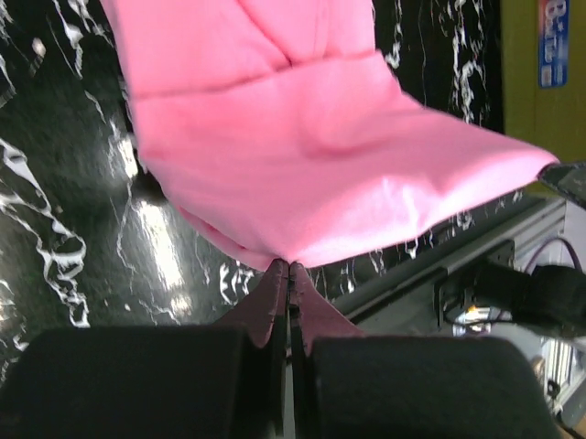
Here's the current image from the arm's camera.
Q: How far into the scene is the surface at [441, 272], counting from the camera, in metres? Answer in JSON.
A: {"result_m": 0.481}
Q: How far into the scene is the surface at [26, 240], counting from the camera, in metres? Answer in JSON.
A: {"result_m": 0.220}
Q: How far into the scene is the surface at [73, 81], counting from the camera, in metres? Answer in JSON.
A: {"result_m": 0.219}
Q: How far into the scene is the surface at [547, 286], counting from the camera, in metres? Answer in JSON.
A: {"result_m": 0.427}
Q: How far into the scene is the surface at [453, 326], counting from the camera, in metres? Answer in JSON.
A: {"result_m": 0.516}
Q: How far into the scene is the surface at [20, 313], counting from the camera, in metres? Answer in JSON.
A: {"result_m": 0.225}
